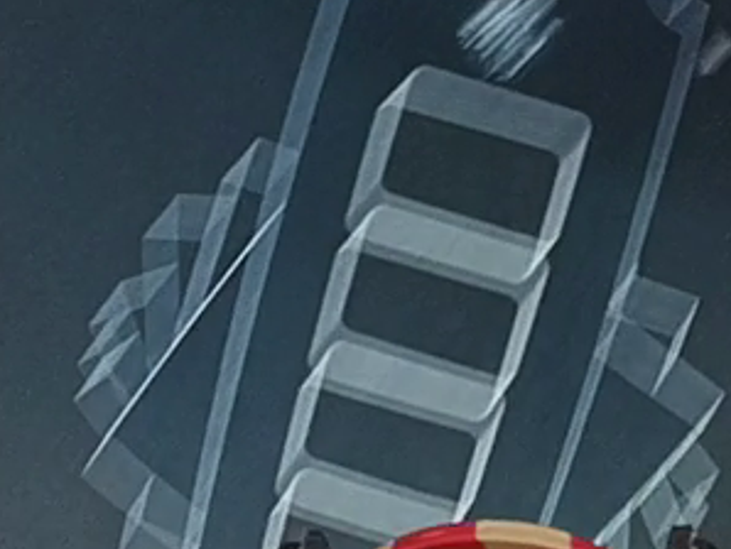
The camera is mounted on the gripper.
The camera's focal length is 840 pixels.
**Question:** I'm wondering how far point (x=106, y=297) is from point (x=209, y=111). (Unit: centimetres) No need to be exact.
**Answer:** 6 cm

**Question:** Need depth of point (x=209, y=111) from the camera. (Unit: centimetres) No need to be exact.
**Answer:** 20 cm

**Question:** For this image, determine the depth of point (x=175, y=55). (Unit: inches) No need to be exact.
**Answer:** 8 in

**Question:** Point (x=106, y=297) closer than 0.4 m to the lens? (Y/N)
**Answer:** Y

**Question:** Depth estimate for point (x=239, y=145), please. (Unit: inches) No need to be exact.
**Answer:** 8 in

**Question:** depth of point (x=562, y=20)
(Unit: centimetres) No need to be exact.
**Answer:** 19 cm

